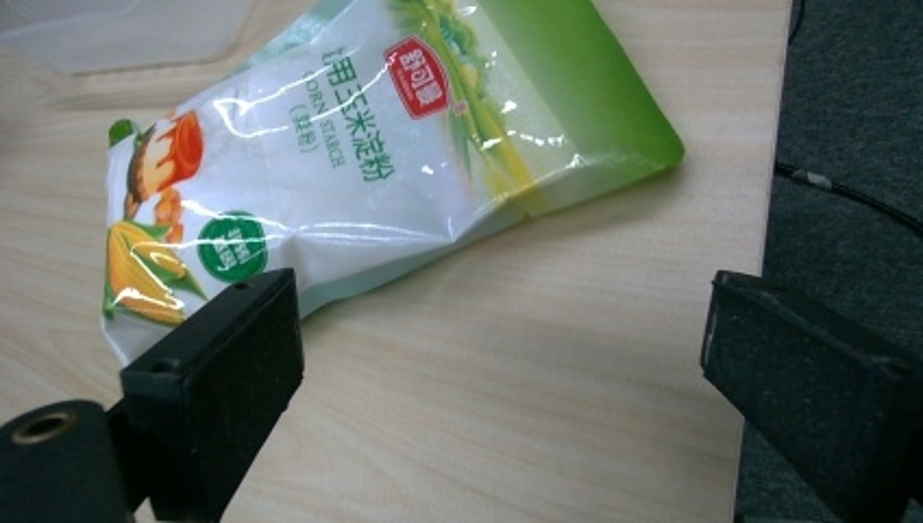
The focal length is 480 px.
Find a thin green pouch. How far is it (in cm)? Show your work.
Pixel: (427, 118)
Edges: (106, 242), (613, 36)
Size in the image = √((613 − 106)² + (242 − 36)²) = 547 px
True size ≈ 19.5 cm
Distance = focal length × true size ÷ size in the image = 480 × 19.5 ÷ 547 = 17.1 cm
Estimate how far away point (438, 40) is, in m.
0.18
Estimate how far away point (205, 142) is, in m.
0.18
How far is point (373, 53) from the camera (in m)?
0.19
